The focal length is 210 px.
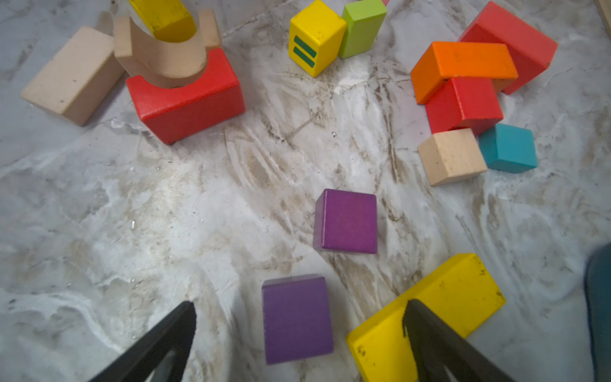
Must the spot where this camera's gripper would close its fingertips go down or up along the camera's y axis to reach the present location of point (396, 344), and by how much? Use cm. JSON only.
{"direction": "down", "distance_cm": 2.4}

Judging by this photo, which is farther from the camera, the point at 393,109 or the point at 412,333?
the point at 393,109

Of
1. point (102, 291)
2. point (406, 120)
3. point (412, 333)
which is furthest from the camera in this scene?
point (406, 120)

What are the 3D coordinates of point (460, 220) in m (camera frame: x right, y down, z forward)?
(0.110, 0.020, 0.148)

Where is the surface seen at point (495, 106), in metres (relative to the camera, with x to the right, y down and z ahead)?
(0.127, -0.051, 0.139)

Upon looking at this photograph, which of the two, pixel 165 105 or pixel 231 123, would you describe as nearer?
pixel 165 105

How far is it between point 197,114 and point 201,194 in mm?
46

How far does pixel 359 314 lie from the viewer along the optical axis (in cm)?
12.6

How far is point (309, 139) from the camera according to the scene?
0.501 feet

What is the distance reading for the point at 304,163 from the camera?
14.7cm

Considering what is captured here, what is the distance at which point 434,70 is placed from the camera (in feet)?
0.491

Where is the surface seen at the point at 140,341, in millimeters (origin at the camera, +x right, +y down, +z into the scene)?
(-53, 46, 70)

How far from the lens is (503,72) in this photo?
5.83 inches

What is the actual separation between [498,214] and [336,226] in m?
0.130

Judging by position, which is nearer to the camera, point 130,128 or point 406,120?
point 130,128

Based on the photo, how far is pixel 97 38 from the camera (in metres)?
0.141

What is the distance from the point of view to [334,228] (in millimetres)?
108

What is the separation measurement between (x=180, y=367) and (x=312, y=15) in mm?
194

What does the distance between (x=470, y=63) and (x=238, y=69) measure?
0.165 m

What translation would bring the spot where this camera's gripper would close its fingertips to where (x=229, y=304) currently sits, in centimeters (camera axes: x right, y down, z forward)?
(-4.1, 1.0, 2.5)

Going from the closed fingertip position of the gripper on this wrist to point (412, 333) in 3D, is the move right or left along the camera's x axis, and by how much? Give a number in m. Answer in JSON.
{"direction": "right", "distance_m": 0.046}

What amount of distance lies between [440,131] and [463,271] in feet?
0.290

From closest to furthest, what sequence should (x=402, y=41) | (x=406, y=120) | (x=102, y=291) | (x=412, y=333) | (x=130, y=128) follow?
(x=412, y=333) → (x=102, y=291) → (x=130, y=128) → (x=406, y=120) → (x=402, y=41)

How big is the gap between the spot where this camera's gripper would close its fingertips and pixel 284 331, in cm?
1.1

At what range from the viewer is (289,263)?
0.424ft

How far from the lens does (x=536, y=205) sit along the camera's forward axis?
0.157 meters

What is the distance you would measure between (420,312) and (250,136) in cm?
13.1
